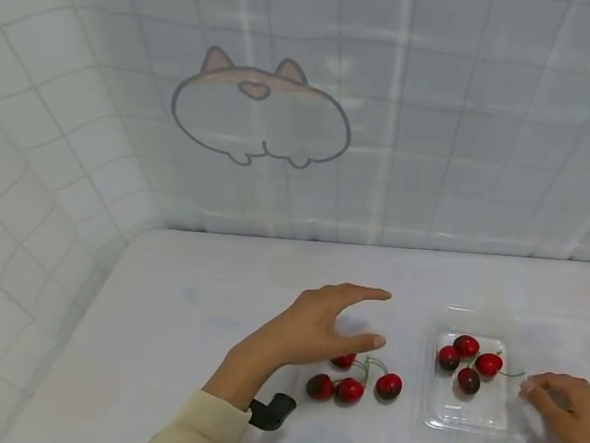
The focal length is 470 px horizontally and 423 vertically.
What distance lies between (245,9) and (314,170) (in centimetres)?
22.6

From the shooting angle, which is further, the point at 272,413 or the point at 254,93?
the point at 254,93

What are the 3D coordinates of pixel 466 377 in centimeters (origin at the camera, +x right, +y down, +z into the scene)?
(20.3, 20.8, 53.4)

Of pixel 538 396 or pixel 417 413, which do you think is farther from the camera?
pixel 417 413

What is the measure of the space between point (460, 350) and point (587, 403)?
16.5 centimetres

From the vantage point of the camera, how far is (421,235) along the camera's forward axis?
2.307 feet

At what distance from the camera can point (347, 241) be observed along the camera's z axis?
0.744 metres

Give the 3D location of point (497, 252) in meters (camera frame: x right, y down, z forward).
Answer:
(0.316, 0.054, 0.700)

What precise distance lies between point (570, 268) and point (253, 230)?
508 millimetres

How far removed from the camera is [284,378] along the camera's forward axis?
1.979 feet

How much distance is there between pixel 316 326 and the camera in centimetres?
47.3

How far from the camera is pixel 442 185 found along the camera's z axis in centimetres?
60.1

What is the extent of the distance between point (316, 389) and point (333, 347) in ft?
0.442

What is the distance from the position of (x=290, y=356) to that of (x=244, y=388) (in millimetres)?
49

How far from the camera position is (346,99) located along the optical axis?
53.6cm

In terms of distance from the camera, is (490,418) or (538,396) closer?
(538,396)

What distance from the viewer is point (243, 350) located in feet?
1.555

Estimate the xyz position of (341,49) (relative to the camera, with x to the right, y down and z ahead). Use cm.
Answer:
(4.8, -19.5, 49.0)

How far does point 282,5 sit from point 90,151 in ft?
1.110

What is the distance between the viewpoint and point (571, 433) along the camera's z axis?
1.383 ft

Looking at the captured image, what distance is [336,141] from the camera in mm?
587
